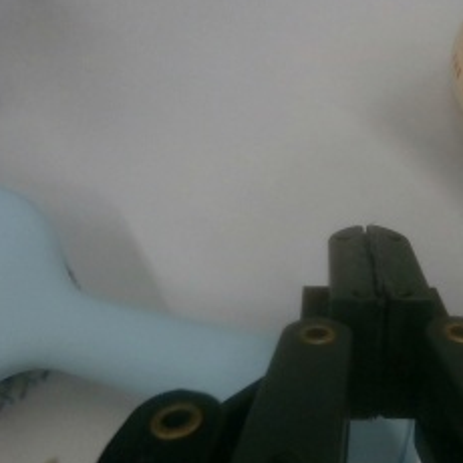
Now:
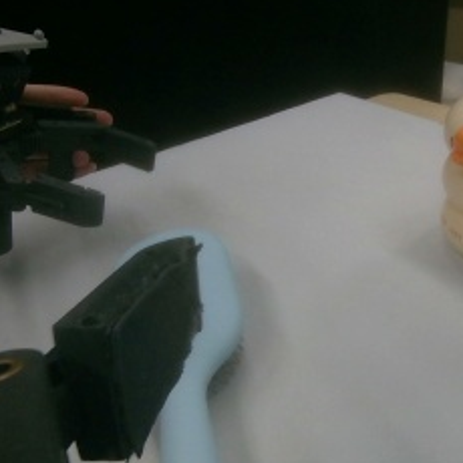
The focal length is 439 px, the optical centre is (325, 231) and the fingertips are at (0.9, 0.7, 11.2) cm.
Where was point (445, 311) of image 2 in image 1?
[447, 241]
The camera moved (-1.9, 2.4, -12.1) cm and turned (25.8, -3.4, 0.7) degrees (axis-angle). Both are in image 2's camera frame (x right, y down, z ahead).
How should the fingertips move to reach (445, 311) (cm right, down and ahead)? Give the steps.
In image 1: (447, 241)
Lens distortion: small
Without the rotation = (447, 241) rotated by (-25.8, 3.4, -0.7) degrees = (495, 456)
Parallax in y = 456 - 311 = 145 px
Pixels from centre = 456 - 231 = 225 px
Depth = (focal length * move down - pixels from centre * move ahead) / parallax = (439 * 2.4 - 225 * (-12.1)) / 145 = (1053.6 - (-2722.5)) / 145 = 3776.1 / 145 = 26.0 cm
Right of the camera = (x - centre x) * depth / focal length = (445 - 325) * 26.0 / 439 = 7.1 cm
Down from the camera = (y - centre y) * depth / focal length = (311 - 231) * 26.0 / 439 = 4.7 cm
From the fingertips = (right, down, depth) - fingertips = (7.1, 4.7, 26.0) - (0.9, 0.7, 11.2) = (6.2, 4.0, 14.8) cm
Is that point where the fingertips would close? no
